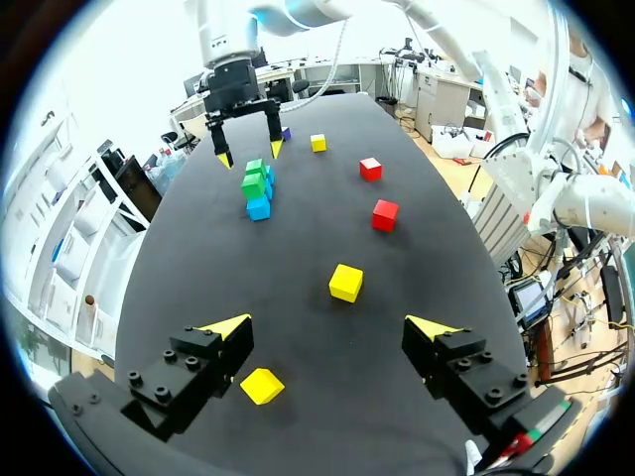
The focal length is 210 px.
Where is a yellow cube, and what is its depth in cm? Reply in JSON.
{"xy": [344, 285], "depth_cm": 22.7}
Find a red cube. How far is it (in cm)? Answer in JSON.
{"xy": [384, 213], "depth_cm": 28.0}
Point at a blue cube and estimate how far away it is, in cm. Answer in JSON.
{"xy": [259, 207], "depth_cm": 31.8}
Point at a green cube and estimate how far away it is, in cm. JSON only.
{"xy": [252, 185], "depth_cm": 30.5}
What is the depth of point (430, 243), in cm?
27.9
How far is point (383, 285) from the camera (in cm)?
25.3
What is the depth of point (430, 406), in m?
0.157
